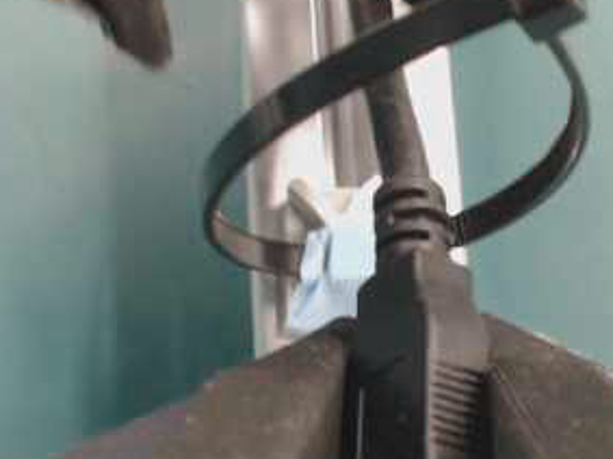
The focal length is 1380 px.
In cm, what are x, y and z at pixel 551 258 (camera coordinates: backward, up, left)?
(-21.8, -0.5, -3.9)

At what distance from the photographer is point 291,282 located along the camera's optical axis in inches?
7.21

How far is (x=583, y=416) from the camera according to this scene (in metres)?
0.107

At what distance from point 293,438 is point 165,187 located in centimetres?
11.9

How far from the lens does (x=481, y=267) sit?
21.7 centimetres

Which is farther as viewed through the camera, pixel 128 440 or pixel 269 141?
pixel 269 141

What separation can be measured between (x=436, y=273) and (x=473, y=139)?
0.086 meters

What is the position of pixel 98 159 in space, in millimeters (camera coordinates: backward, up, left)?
(-221, 11, 33)

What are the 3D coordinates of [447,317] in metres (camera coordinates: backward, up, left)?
(-0.136, -0.009, -0.014)

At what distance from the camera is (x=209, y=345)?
0.211 m

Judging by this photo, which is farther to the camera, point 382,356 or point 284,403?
point 382,356

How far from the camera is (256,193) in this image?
19.3 centimetres

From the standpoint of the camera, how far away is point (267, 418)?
10.8cm

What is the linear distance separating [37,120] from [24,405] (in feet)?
0.153

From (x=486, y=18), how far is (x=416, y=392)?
36 mm

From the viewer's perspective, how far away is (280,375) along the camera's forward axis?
0.124 metres

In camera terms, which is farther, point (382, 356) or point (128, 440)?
point (382, 356)

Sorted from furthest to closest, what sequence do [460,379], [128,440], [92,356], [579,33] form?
[579,33] > [92,356] > [460,379] > [128,440]

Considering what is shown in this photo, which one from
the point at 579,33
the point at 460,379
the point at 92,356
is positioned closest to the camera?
the point at 460,379

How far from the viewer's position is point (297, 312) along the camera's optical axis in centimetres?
18.1

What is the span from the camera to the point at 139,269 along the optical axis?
0.705 ft

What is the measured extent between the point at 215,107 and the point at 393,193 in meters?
0.077
